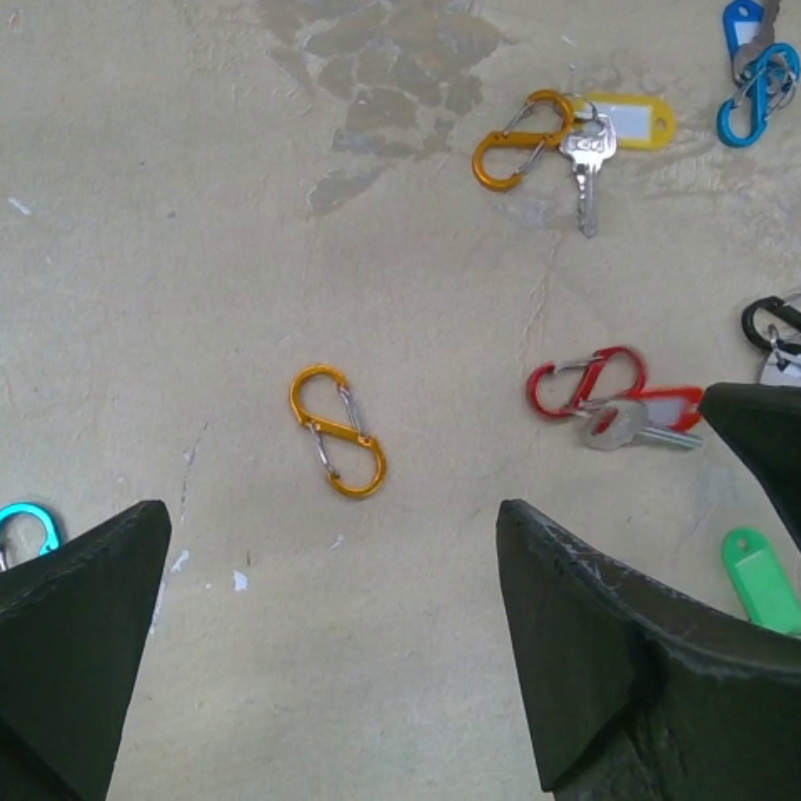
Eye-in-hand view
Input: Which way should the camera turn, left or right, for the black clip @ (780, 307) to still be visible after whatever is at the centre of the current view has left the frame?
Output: right
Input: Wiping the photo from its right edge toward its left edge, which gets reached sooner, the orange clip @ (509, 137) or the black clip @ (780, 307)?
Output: the black clip
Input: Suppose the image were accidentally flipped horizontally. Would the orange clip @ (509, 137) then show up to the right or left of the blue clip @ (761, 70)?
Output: right
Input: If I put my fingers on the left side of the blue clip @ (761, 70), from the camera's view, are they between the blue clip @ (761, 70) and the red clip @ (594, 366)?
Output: yes
